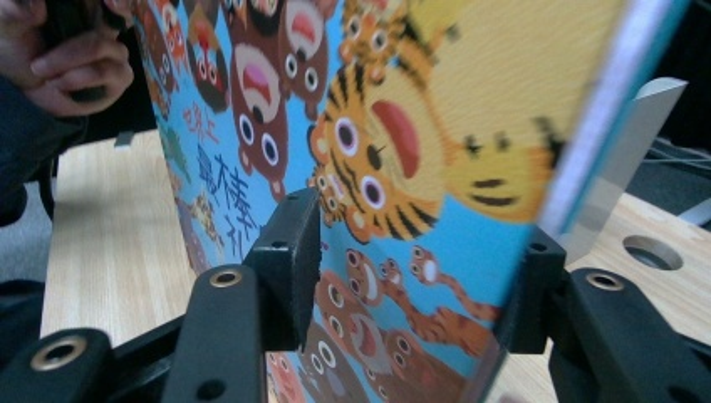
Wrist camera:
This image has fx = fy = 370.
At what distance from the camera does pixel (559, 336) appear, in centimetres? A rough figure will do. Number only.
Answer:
7
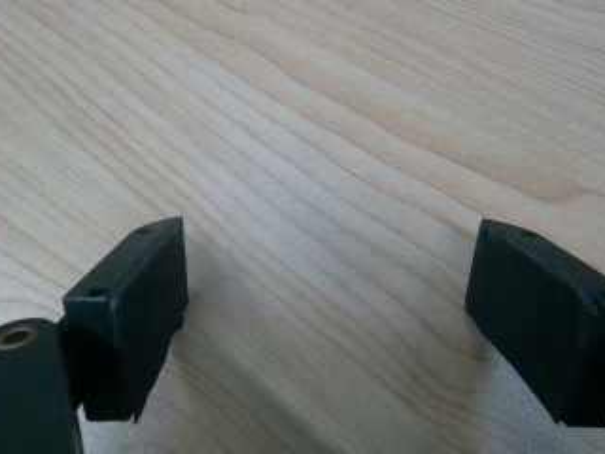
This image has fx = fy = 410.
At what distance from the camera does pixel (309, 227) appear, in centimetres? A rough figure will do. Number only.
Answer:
12
